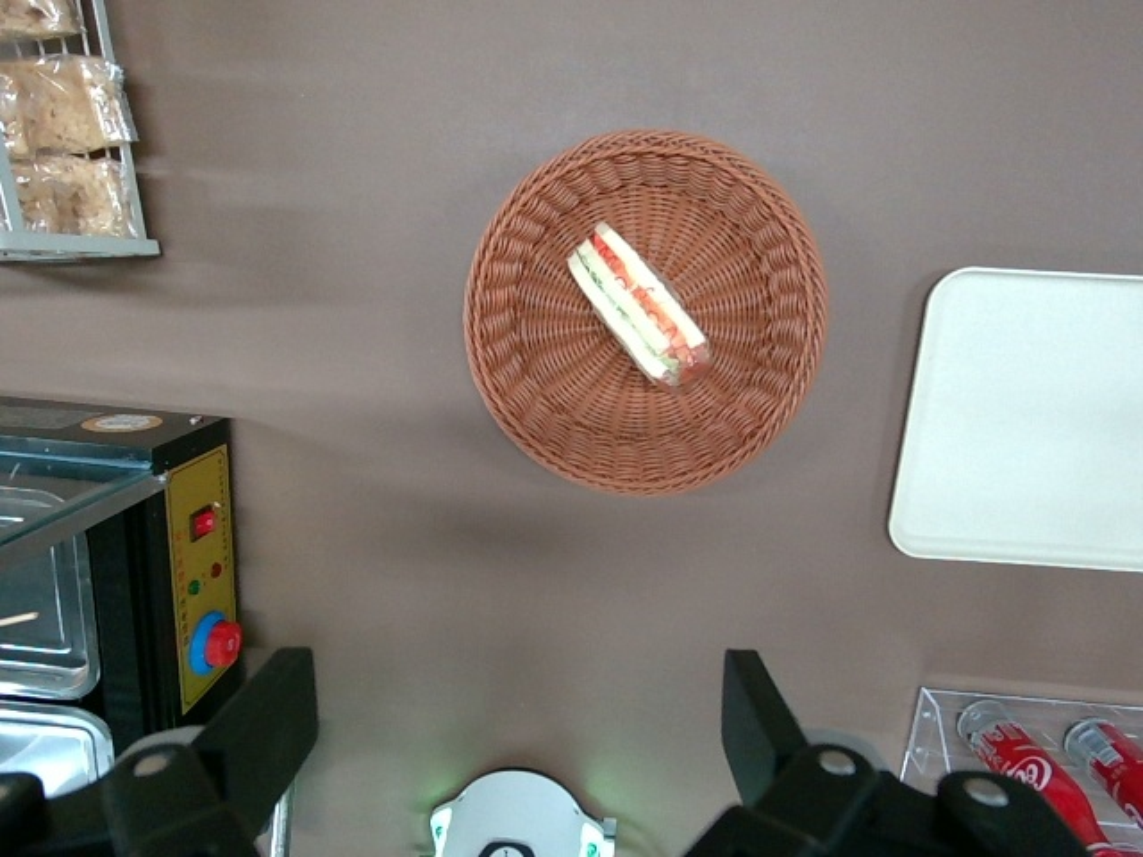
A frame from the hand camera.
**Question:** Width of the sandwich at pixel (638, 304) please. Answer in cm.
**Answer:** 5.3 cm or so.

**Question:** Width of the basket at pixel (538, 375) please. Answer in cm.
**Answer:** 29.1 cm or so.

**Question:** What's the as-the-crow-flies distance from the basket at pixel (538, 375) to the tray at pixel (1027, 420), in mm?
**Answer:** Approximately 439 mm.

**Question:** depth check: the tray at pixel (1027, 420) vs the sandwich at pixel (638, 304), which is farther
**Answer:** The farther one is the tray.

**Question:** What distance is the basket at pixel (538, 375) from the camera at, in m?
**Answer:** 0.620 m from the camera.

